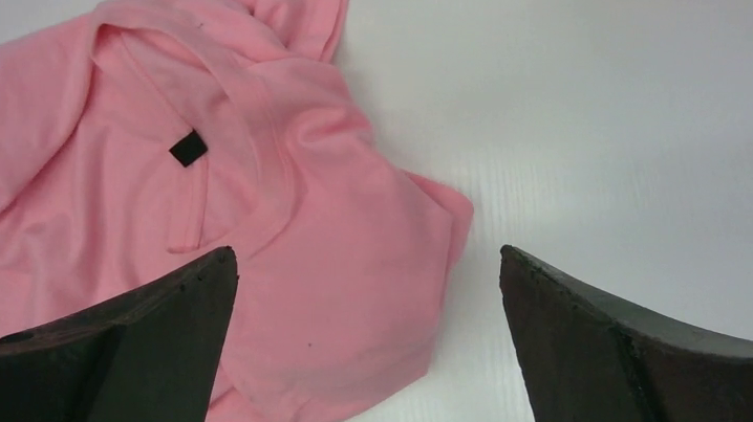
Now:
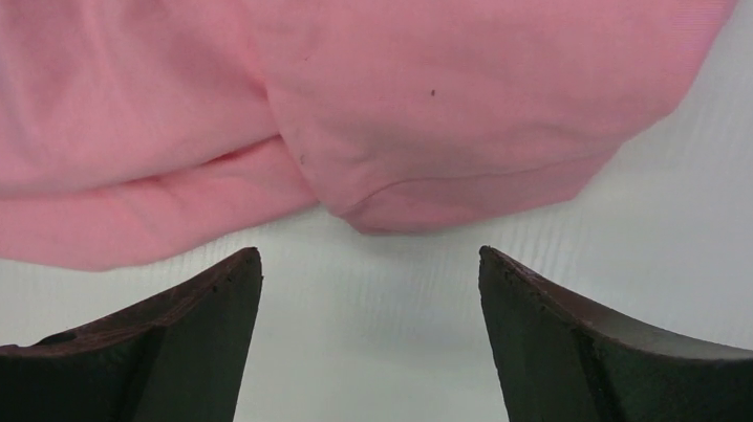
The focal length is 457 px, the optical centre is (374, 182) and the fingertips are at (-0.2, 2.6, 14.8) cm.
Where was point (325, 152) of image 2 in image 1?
[263, 391]
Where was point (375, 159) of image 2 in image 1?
[293, 388]
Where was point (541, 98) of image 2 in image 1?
[366, 334]
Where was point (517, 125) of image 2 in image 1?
[359, 351]
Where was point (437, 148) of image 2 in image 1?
[323, 373]
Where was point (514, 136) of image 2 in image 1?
[361, 358]
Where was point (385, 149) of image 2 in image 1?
[296, 380]
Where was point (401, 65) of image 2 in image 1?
[291, 330]
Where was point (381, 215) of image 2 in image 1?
[310, 420]
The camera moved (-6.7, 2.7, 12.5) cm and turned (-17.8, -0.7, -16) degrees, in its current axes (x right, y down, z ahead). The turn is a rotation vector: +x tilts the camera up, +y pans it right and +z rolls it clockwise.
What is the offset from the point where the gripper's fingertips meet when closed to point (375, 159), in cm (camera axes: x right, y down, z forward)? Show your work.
Match in image 1: (293, 388)
Lens distortion: small
Corrected for the turn = (293, 388) rotated by (17.8, 0.7, 16) degrees = (274, 209)
Parallax in x = 274 − 375 = -101 px
Pixels from centre = 274 − 374 = -100 px
Depth = (focal length × move right − pixels from centre × move ahead) / parallax = (457 × (-6.7) − (-100) × 12.5) / (-101) = (-3061.9 − (-1250)) / (-101) = -1811.9 / (-101) = 17.9 cm
Right of the camera = (x − centre x) × depth / focal length = (375 − 374) × 17.9 / 457 = 0.0 cm
Down from the camera = (y − centre y) × depth / focal length = (159 − 182) × 17.9 / 457 = -0.9 cm
From the fingertips = (right, down, depth) − fingertips = (0.0, -0.9, 17.9) − (-0.2, 2.6, 14.8) = (0.2, -3.5, 3.1) cm
Between the fingers? no
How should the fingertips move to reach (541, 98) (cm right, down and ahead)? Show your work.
Match in image 1: (366, 334)
Lens distortion: small
Corrected for the turn = (366, 334) rotated by (17.8, 0.7, 16) degrees = (352, 182)
Parallax in x = 352 − 541 = -189 px
Pixels from centre = 352 − 374 = -22 px
Depth = (focal length × move right − pixels from centre × move ahead) / parallax = (457 × (-6.7) − (-22) × 12.5) / (-189) = (-3061.9 − (-275)) / (-189) = -2786.9 / (-189) = 14.7 cm
Right of the camera = (x − centre x) × depth / focal length = (541 − 374) × 14.7 / 457 = 5.4 cm
Down from the camera = (y − centre y) × depth / focal length = (98 − 182) × 14.7 / 457 = -2.7 cm
From the fingertips = (right, down, depth) − fingertips = (5.4, -2.7, 14.7) − (-0.2, 2.6, 14.8) = (5.6, -5.3, -0.1) cm
Between the fingers? no
